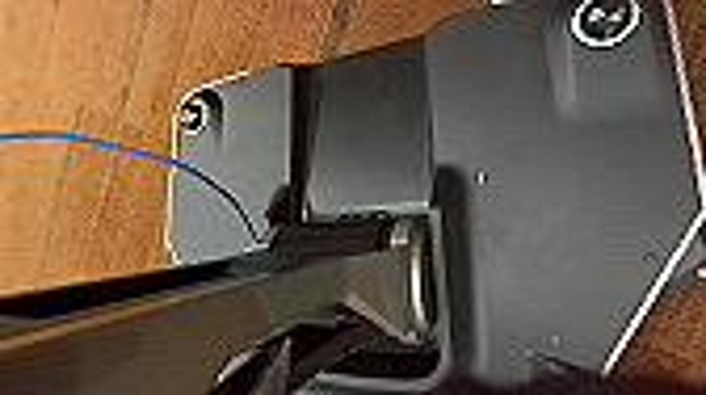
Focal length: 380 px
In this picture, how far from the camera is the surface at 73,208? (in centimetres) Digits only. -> 112.2
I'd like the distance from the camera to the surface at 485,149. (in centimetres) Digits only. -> 39.9
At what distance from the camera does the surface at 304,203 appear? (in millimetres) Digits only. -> 524
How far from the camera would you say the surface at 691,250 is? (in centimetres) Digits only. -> 33.4
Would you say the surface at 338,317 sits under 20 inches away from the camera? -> Yes
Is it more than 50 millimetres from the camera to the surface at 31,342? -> Yes
